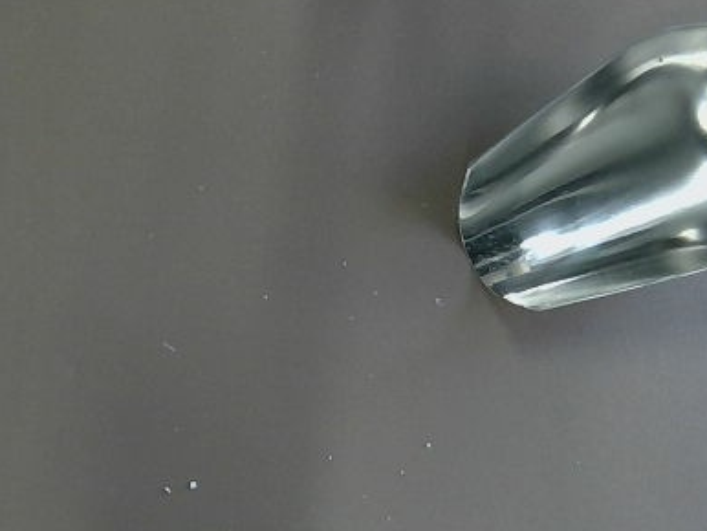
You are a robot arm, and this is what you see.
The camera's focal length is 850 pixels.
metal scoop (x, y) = x=643, y=193
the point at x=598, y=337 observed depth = 37 cm
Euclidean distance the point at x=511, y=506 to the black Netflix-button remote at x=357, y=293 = Not in view
